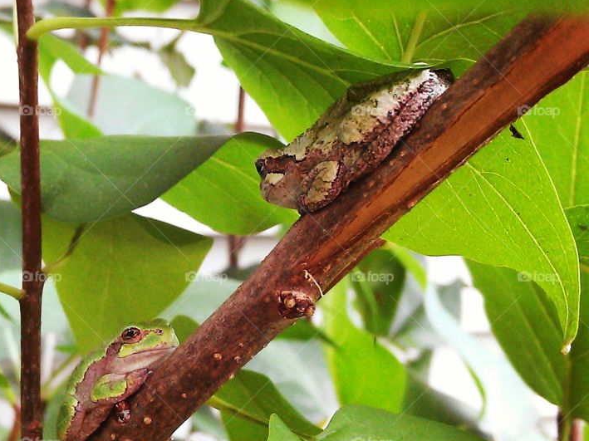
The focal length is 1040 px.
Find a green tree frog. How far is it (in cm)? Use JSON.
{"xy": [349, 139], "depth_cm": 20.4}
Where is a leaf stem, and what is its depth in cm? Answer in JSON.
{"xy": [111, 24], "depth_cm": 21.1}
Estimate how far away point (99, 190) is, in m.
0.237
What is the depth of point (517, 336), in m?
0.274
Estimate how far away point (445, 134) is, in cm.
19.5
